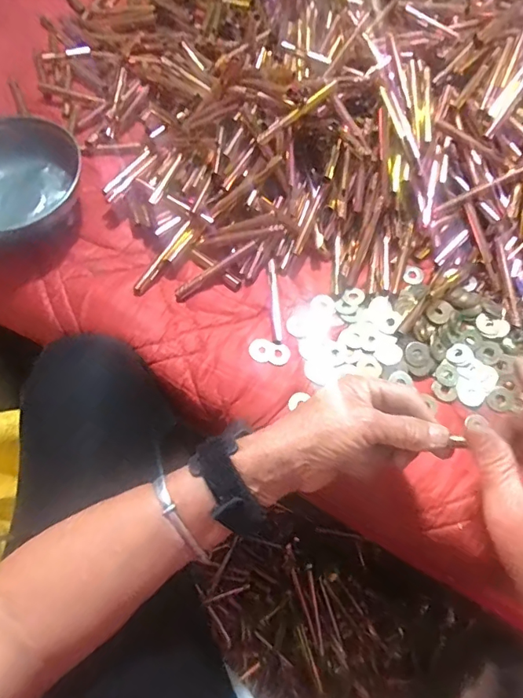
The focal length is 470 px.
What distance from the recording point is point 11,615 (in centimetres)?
27.3

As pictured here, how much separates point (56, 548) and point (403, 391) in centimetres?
25.4

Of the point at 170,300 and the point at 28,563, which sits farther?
the point at 170,300

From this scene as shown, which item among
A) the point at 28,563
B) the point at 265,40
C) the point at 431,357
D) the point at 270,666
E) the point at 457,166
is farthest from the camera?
the point at 270,666

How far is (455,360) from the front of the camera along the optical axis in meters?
0.43

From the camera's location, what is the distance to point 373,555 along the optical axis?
0.69 m

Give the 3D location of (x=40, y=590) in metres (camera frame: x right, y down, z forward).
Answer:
(-0.132, 0.144, 0.284)

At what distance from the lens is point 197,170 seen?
47.4 cm

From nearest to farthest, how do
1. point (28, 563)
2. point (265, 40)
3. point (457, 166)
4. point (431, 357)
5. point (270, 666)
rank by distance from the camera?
point (28, 563) < point (431, 357) < point (457, 166) < point (265, 40) < point (270, 666)

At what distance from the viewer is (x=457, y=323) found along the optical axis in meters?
0.44

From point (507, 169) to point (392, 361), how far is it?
217mm

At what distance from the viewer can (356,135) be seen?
453mm

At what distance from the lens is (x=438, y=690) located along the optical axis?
0.68 m

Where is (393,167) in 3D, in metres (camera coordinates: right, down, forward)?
(0.128, -0.175, 0.458)

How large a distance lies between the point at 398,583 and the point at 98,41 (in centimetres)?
83.0

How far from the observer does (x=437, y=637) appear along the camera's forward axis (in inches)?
27.48

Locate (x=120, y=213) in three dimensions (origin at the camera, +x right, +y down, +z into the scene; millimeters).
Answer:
(-144, -139, 485)

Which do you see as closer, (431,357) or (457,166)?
(431,357)

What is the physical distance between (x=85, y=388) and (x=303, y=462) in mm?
217

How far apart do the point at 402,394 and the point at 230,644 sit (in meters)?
0.52

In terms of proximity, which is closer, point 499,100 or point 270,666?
point 499,100

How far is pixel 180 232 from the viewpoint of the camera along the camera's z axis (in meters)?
0.47

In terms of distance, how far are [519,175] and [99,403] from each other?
44.2 centimetres
